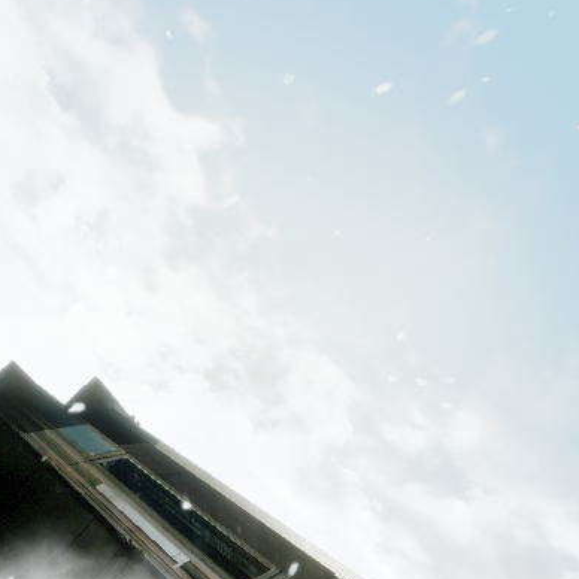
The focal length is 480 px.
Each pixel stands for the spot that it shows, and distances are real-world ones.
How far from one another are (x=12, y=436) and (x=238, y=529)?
412cm

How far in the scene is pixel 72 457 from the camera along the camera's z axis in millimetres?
7538

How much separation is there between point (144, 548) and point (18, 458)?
2882 millimetres

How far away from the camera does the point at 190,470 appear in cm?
984

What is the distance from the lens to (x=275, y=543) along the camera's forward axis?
775cm

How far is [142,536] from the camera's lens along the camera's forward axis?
5.99m

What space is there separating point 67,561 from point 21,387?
5482mm

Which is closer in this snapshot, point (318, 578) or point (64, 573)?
point (64, 573)

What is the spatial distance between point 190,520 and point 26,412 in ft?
16.7

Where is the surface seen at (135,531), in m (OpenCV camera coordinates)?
(-2.09, 3.29, 6.04)

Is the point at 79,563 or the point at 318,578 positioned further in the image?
the point at 318,578

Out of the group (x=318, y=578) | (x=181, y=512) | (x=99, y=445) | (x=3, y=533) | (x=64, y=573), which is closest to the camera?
(x=64, y=573)

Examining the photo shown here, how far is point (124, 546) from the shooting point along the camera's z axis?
5.54m

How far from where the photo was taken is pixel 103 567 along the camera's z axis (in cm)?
540

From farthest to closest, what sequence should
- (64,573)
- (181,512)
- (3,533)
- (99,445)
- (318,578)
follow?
(181,512) → (99,445) → (318,578) → (3,533) → (64,573)

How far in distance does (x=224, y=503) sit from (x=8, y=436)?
4.00m

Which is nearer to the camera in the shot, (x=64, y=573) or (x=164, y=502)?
(x=64, y=573)

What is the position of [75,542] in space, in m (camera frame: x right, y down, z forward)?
(-2.79, 3.31, 5.75)

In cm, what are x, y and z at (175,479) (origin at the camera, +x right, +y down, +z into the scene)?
(-227, 378, 892)

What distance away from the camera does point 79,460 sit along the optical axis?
7.50m

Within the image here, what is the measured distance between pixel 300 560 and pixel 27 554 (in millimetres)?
4082

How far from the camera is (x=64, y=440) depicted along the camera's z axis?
803 centimetres

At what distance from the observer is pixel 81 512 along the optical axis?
6069 millimetres
